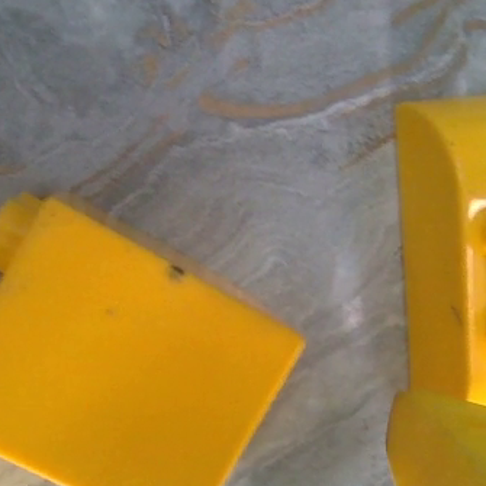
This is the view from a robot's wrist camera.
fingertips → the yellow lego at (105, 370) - 2.5 cm
